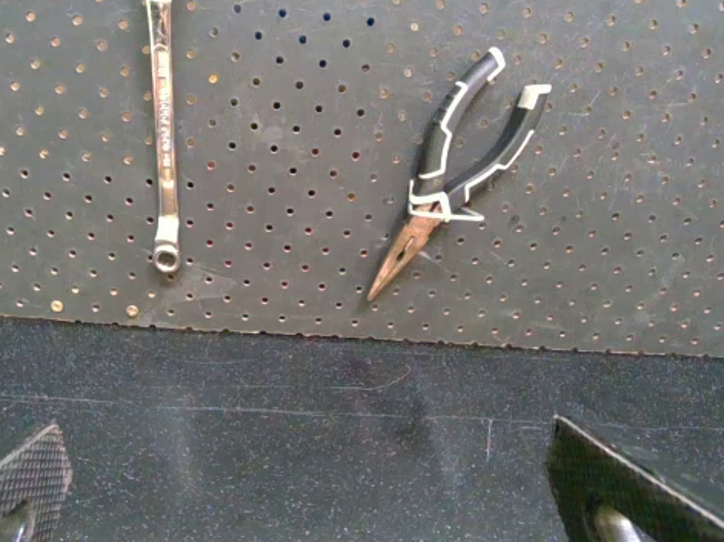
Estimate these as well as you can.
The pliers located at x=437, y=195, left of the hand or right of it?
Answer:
right
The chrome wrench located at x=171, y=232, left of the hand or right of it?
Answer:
left
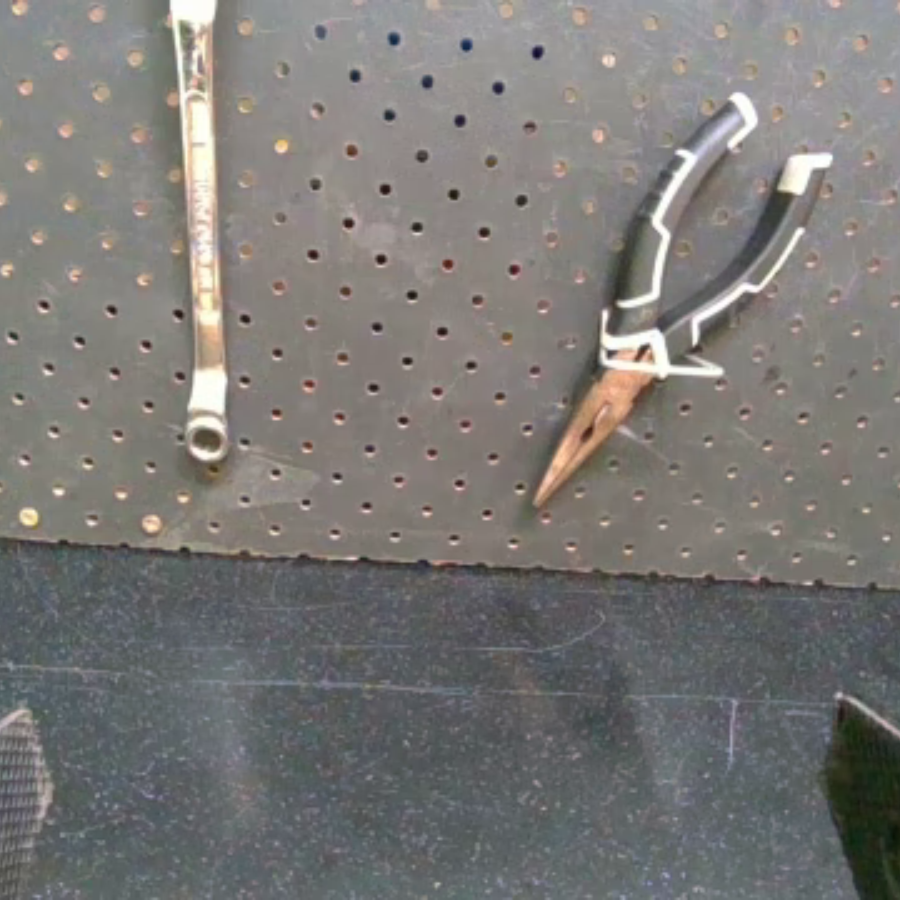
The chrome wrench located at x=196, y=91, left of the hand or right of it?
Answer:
left
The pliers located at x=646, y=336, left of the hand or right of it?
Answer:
right
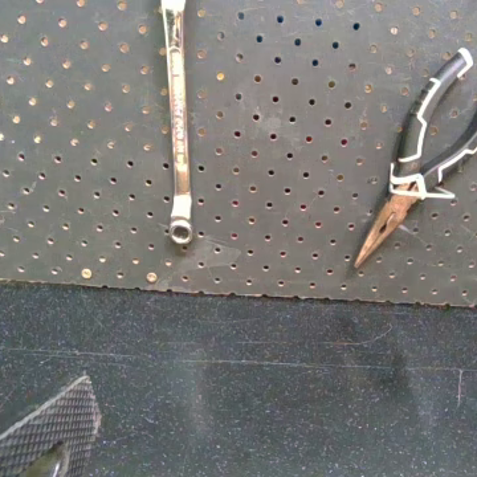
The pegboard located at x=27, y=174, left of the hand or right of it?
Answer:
left
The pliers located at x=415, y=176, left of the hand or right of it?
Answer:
right
